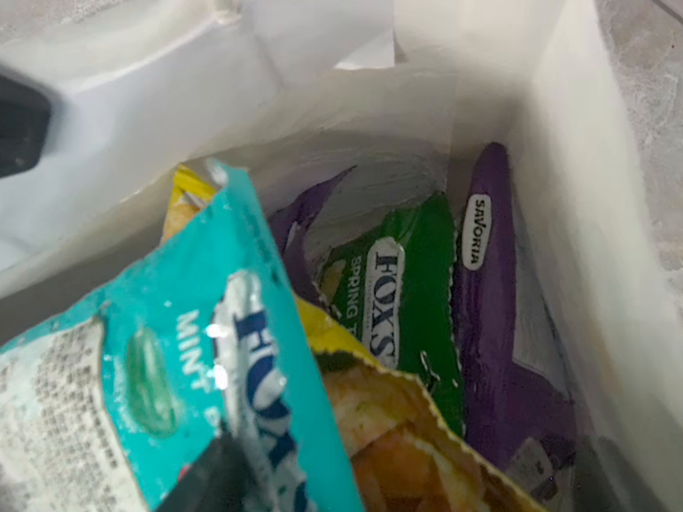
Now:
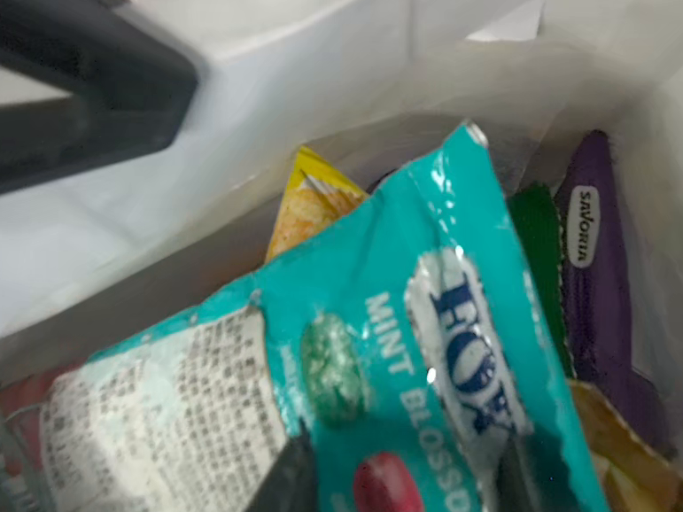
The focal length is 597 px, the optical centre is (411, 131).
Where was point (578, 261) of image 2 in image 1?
[471, 264]
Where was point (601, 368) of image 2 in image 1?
[484, 362]
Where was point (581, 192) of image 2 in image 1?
[476, 200]
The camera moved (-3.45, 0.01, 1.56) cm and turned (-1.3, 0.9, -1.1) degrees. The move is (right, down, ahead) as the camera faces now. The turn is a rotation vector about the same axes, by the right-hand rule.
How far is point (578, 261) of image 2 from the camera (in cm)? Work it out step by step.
Same point in image 1: (471, 264)
Lens distortion: small, but non-square pixels can throw off triangulation
Depth ≈ 18.0 cm
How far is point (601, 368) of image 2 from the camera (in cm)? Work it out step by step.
Same point in image 1: (484, 362)
Lens distortion: small, but non-square pixels can throw off triangulation
Depth ≈ 16.7 cm
